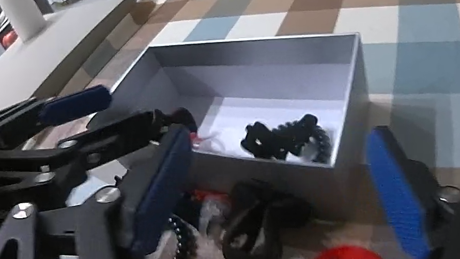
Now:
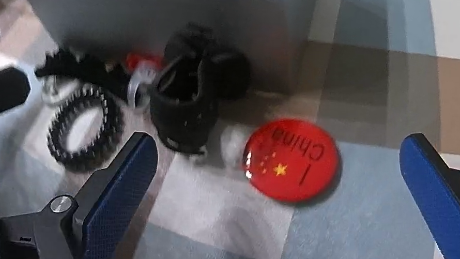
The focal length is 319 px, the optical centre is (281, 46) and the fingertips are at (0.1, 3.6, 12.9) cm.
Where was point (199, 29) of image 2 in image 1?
[262, 183]
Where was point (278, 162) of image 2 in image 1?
out of view
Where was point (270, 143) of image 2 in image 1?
out of view
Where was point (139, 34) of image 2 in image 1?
[206, 178]
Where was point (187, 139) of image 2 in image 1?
out of view
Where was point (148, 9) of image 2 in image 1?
[214, 164]
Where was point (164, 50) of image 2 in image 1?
[230, 191]
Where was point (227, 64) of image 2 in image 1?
[289, 207]
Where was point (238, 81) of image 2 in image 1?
[298, 219]
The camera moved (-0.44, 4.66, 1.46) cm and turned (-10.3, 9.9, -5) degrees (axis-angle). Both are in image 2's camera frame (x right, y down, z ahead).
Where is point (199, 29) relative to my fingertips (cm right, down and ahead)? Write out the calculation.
Match in image 1: (262, 183)
Lens distortion: too large to triangulate
Estimated depth ≈ 14.3 cm
Right of the camera = (x - centre x) · depth / focal length = (199 - 281) · 14.3 / 319 = -3.7 cm
Down from the camera = (y - centre y) · depth / focal length = (29 - 46) · 14.3 / 319 = -0.8 cm
From the fingertips = (right, down, depth) - fingertips = (-3.7, -0.8, 14.3) - (0.1, 3.6, 12.9) = (-3.8, -4.4, 1.4) cm
If I closed now, would that point be between the fingertips? no
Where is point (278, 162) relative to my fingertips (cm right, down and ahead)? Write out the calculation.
Match in image 1: out of view, so can't triangulate
Estimated depth ≈ 13.4 cm
Right of the camera ≈ -0.1 cm
Down from the camera ≈ 5.1 cm
From the fingertips = (right, down, depth) - fingertips = (-0.1, 5.1, 13.4) - (0.1, 3.6, 12.9) = (-0.2, 1.5, 0.5) cm
If I closed now, would that point be between the fingertips? maybe
